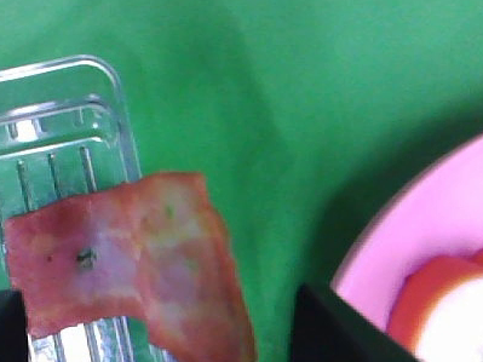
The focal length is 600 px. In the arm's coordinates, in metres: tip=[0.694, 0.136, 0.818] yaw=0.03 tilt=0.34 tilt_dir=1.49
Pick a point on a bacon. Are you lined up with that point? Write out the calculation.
Bacon: at (102, 273)
Going straight down, the gripper lands at: (153, 312)
Offset right in the image ≈ -0.013 m
Offset up in the image ≈ -0.006 m (measured parallel to the ground, though from here the point appears above the landing spot)
Image right, in the arm's axes = (cos(yaw), sin(yaw)) = (cos(0.03), sin(0.03)) = (1.000, 0.030)
Image up, in the arm's axes = (-sin(yaw), cos(yaw)) = (-0.030, 1.000)
Move = offset right * image right + offset up * image up = -0.013 * (1.000, 0.030) + (-0.006) * (-0.030, 1.000) = (-0.013, -0.006) m
Target = tip + move = (0.694, 0.136) + (-0.013, -0.006) = (0.681, 0.130) m
Distance to move = sqrt((-0.013)^2 + (-0.006)^2) = 0.014 m
Lined up (within 0.02 m)? 0.014 < 0.02, so yes
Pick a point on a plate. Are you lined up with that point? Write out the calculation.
Plate: at (481, 199)
Going straight down, the gripper lands at: (153, 312)
Offset right in the image ≈ 0.113 m
Offset up in the image ≈ 0.023 m
Image right, in the arm's axes = (cos(yaw), sin(yaw)) = (cos(0.03), sin(0.03)) = (1.000, 0.030)
Image up, in the arm's axes = (-sin(yaw), cos(yaw)) = (-0.030, 1.000)
Move = offset right * image right + offset up * image up = 0.113 * (1.000, 0.030) + 0.023 * (-0.030, 1.000) = (0.112, 0.026) m
Target = tip + move = (0.694, 0.136) + (0.112, 0.026) = (0.806, 0.162) m
Distance to move = sqrt(0.112^2 + 0.026^2) = 0.115 m
Lined up (within 0.02 m)? 0.115 >= 0.02, so no
